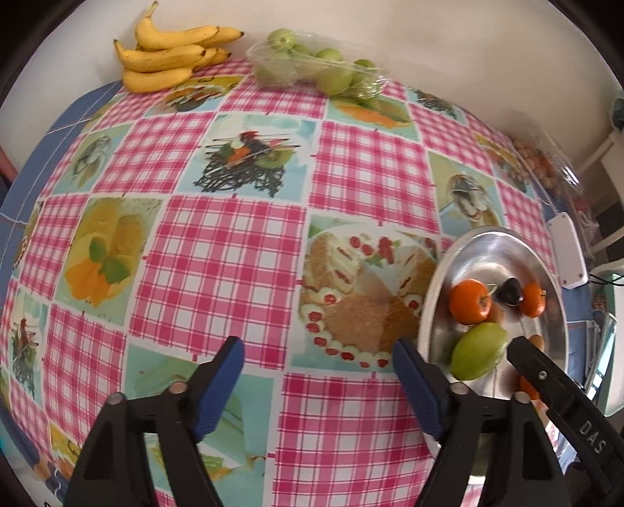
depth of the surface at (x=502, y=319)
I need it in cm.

15.5cm

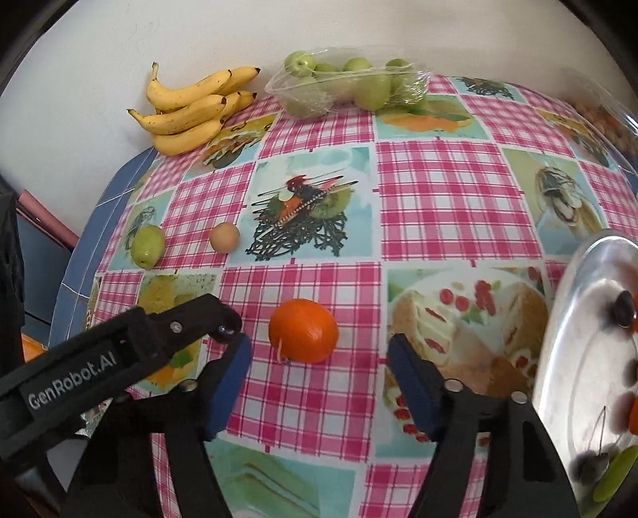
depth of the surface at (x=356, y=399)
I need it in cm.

12.1cm

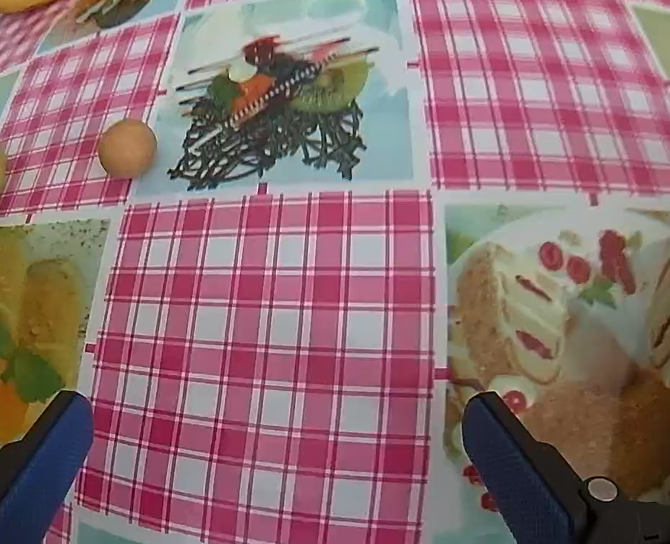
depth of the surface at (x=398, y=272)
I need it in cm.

14.1cm

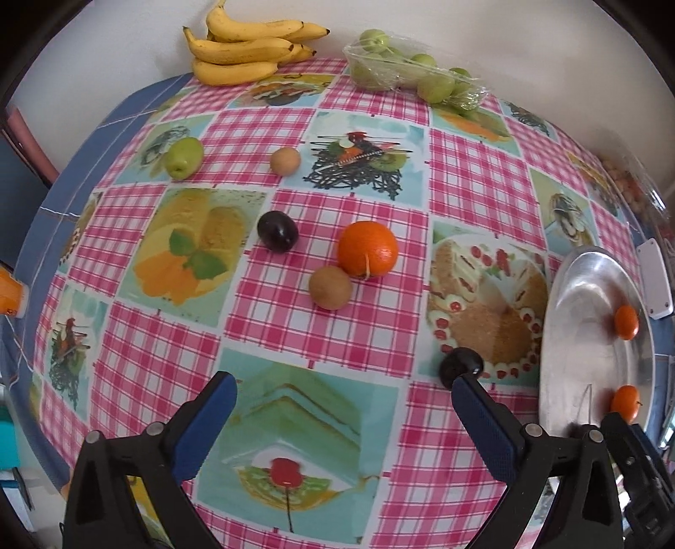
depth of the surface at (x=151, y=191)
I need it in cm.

19.3cm

